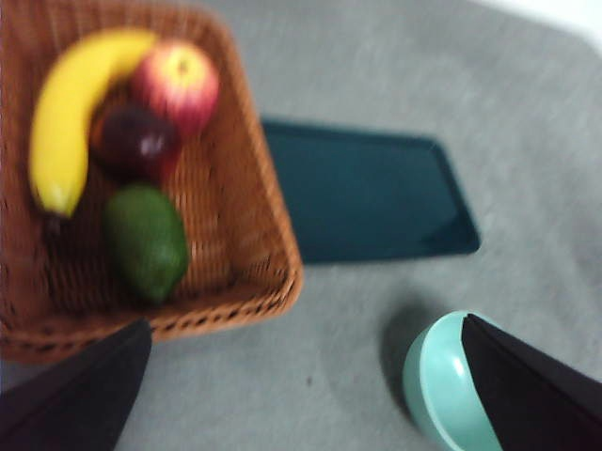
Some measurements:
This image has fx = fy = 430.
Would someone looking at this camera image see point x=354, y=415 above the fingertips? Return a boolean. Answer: False
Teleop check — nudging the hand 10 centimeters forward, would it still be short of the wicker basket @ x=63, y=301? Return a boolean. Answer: True
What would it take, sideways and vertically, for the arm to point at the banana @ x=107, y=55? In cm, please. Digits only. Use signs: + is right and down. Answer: (-15.7, -7.8)
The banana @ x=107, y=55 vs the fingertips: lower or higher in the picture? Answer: Higher
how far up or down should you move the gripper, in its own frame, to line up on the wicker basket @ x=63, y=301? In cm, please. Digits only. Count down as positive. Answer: 7.8
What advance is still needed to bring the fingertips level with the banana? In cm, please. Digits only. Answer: 25.5
